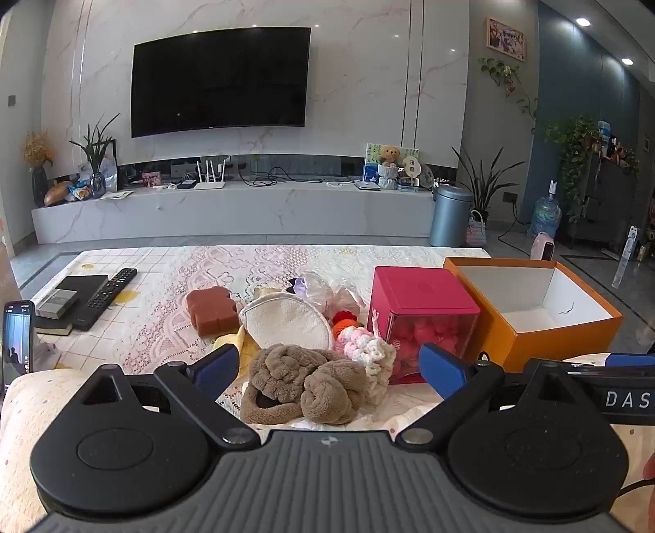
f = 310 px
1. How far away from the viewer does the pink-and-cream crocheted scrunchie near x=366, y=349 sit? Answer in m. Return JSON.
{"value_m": 0.34}
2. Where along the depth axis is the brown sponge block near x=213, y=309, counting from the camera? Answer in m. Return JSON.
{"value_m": 0.44}
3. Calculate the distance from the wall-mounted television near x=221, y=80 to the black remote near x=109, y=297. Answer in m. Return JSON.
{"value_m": 1.61}
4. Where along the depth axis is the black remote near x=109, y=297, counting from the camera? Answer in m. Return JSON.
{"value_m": 0.49}
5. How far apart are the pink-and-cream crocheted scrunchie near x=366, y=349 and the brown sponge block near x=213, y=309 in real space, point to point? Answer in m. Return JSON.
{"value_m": 0.24}
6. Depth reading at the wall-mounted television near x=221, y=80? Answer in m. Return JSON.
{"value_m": 1.51}
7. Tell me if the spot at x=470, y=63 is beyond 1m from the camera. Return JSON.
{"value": true}
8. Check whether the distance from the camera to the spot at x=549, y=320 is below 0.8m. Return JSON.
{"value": true}
